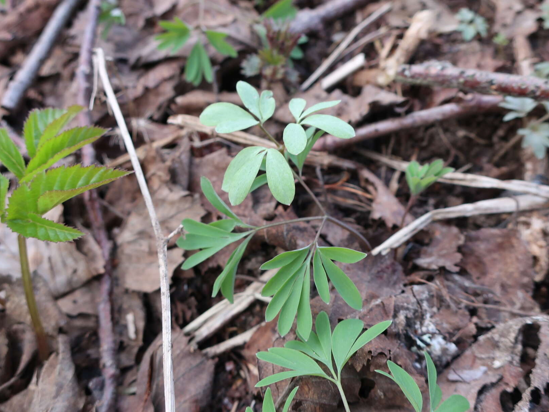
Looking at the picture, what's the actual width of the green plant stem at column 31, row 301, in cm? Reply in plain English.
To fit around the green plant stem at column 31, row 301, the fingers should spread 0.3 cm.
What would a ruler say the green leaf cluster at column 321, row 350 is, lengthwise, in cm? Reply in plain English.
Based on the photo, the length of the green leaf cluster at column 321, row 350 is estimated at 4.8 cm.
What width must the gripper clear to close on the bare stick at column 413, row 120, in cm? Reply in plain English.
The real width of the bare stick at column 413, row 120 is roughly 0.7 cm.
